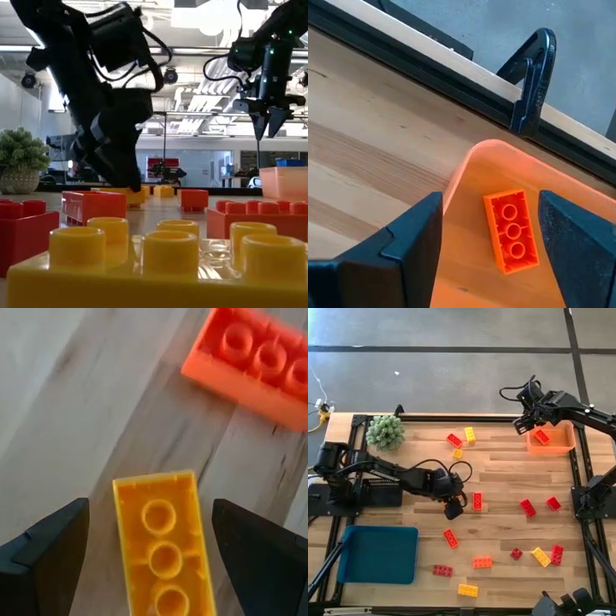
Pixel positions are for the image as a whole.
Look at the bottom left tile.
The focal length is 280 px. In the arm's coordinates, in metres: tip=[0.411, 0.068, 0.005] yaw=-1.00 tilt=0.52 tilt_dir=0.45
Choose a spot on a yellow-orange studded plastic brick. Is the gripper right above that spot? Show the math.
Yellow-orange studded plastic brick: at (164, 545)
Going straight down, the gripper lands at: (156, 513)
Error right in the image ~ 0.002 m
Error up in the image ~ -0.012 m
Image right, in the arm's axes = (cos(yaw), sin(yaw)) = (cos(-1.00), sin(-1.00)) = (0.540, -0.841)
Image up, in the arm's axes = (-sin(yaw), cos(yaw)) = (0.841, 0.540)
Move = error right * image right + error up * image up = 0.002 * (0.540, -0.841) + (-0.012) * (0.841, 0.540) = (-0.009, -0.008) m
New position = tip + move = (0.411, 0.068) + (-0.009, -0.008) = (0.402, 0.060) m
Distance to move = sqrt((-0.009)**2 + (-0.008)**2) = 0.012 m
Lined up (within 0.02 m)? 0.012 < 0.02, so yes
